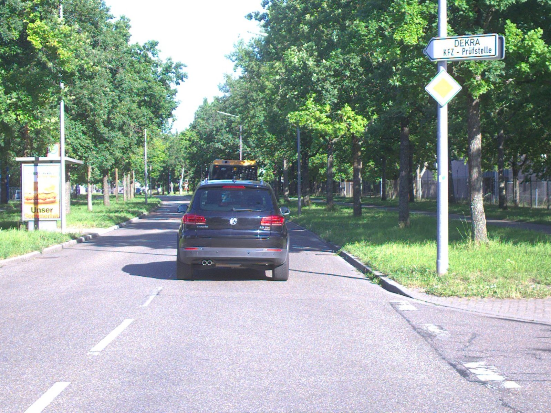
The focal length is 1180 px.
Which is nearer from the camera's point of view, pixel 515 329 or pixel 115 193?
pixel 515 329

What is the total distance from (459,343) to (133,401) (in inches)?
171

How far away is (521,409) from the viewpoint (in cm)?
832

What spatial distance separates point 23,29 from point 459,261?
41.9 ft

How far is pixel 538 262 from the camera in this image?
1938 cm

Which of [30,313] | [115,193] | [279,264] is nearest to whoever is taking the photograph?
[30,313]

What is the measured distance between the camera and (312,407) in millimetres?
8285

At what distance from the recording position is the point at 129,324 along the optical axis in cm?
1306

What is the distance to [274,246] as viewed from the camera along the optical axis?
1827cm

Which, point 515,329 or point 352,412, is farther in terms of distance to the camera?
point 515,329

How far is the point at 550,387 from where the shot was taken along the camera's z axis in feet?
30.0

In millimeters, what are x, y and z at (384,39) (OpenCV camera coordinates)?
(2125, -3240, 23018)

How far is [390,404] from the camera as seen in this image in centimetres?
847

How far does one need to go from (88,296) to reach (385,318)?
4.79m

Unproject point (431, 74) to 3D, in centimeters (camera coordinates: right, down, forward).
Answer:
(297, -250, 2244)

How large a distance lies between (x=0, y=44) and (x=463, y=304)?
19.3 metres

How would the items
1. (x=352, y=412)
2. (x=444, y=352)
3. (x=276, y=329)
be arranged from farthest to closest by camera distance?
(x=276, y=329)
(x=444, y=352)
(x=352, y=412)

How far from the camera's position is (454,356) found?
10891 millimetres

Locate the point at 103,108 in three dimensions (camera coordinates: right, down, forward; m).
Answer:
(-6.93, -3.92, 47.61)

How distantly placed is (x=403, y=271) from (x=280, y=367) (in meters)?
9.56

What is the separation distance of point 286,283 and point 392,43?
19.7 feet

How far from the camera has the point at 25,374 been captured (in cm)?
961

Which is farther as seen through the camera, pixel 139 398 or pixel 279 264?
pixel 279 264
